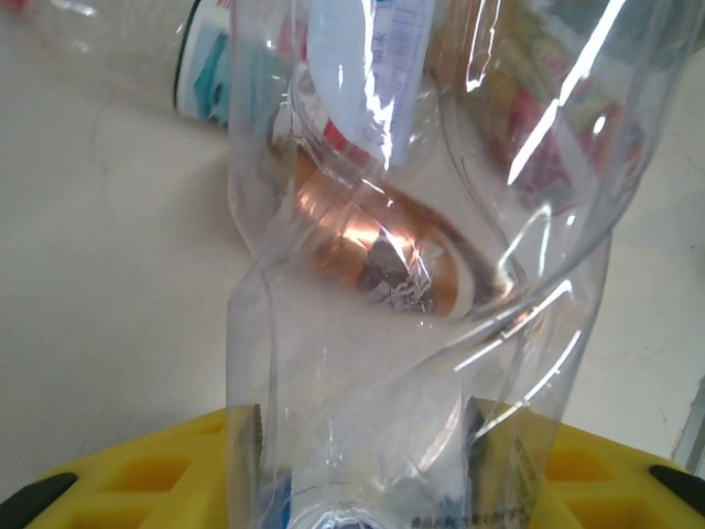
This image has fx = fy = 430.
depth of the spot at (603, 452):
6.7 cm
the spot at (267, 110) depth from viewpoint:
20.2 cm
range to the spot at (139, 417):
18.7 cm
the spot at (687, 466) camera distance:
27.0 cm
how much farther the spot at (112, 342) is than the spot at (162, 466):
12.1 cm
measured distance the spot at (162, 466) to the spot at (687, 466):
32.7 cm
